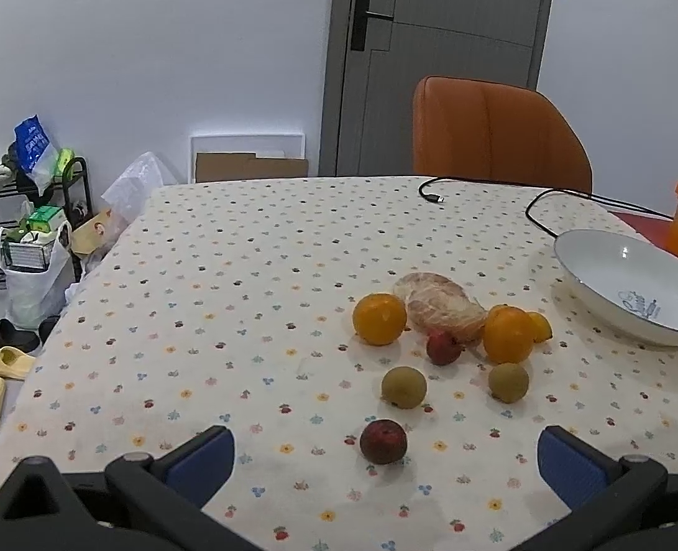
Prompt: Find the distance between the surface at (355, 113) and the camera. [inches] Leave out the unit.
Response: 69.1

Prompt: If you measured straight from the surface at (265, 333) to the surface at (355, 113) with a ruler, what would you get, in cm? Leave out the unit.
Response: 157.0

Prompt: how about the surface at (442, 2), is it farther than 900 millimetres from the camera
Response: Yes.

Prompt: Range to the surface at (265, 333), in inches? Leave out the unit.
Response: 13.5

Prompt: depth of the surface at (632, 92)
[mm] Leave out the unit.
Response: 1161

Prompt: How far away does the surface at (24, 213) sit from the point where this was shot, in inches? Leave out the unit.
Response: 61.3

